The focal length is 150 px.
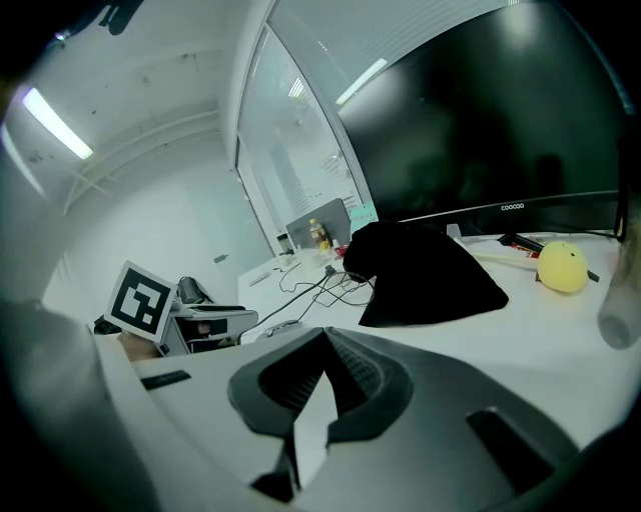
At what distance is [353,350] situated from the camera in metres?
0.073

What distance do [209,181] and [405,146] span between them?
9.533ft

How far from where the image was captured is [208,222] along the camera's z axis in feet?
6.870

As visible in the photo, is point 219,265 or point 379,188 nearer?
point 379,188

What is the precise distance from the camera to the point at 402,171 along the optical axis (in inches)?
11.52

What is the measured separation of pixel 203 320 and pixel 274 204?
5.150ft

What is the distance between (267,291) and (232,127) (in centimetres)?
211.9

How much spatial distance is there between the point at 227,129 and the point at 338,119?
7.107 ft

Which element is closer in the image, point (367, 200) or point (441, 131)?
point (441, 131)

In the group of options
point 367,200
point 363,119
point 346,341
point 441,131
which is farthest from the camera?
point 367,200

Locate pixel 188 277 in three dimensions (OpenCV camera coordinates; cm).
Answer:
(-215.8, 37.7, 195.2)

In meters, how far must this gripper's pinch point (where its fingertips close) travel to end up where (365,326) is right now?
0.171

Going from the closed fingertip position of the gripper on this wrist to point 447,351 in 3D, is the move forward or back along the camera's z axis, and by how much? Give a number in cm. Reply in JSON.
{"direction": "forward", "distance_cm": 2.8}

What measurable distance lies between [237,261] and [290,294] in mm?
2246

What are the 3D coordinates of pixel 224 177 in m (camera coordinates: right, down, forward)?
(-1.666, -1.297, 2.145)

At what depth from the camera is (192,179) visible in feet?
6.287

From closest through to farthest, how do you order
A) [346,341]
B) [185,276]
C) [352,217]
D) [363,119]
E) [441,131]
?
[346,341]
[441,131]
[363,119]
[352,217]
[185,276]

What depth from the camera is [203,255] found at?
82.29 inches

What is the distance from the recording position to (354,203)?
643 mm

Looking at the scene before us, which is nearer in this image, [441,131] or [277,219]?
[441,131]

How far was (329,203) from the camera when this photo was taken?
73.4 centimetres

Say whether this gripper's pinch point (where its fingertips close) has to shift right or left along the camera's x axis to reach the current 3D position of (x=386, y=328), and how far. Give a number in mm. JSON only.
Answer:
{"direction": "right", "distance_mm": 106}

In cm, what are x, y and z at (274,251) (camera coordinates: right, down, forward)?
(-81.4, -4.3, 247.6)

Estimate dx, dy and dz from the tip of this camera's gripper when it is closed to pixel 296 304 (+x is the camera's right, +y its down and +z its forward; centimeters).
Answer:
(-6.8, 9.1, 30.9)

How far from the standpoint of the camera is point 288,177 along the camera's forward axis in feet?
3.464

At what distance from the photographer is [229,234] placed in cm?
224.9

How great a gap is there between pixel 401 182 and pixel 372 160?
9.4 cm
